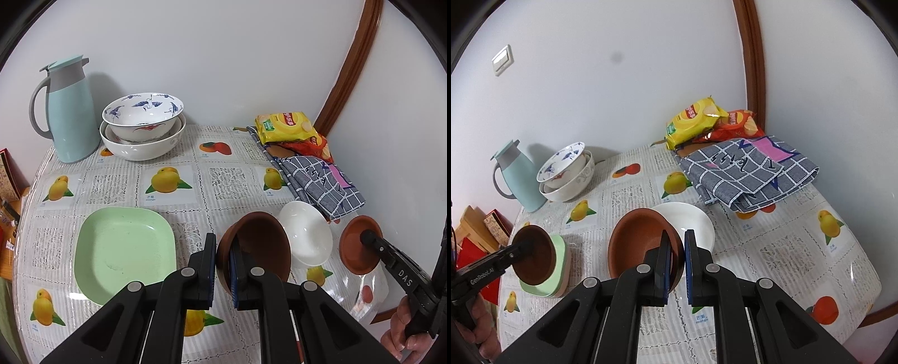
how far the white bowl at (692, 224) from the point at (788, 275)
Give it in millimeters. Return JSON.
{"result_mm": 174}

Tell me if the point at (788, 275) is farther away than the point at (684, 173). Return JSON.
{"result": false}

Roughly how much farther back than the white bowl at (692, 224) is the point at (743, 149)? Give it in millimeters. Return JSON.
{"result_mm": 101}

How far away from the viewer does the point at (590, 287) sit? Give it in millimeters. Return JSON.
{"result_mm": 60}

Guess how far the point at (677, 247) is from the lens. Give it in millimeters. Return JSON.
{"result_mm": 99}

